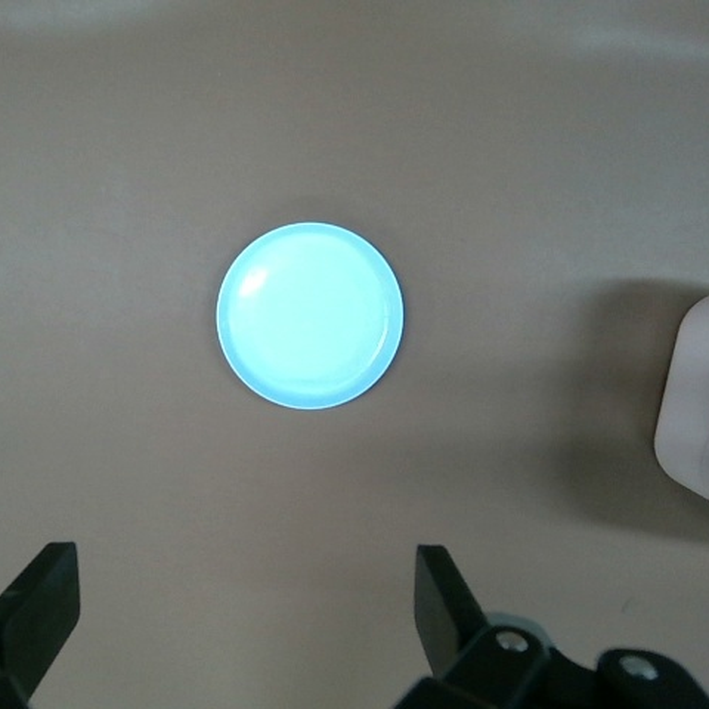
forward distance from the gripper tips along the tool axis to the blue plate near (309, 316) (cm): 42.7
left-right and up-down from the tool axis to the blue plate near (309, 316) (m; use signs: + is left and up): (-0.037, 0.070)
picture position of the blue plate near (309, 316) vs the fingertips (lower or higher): higher
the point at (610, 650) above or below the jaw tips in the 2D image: below
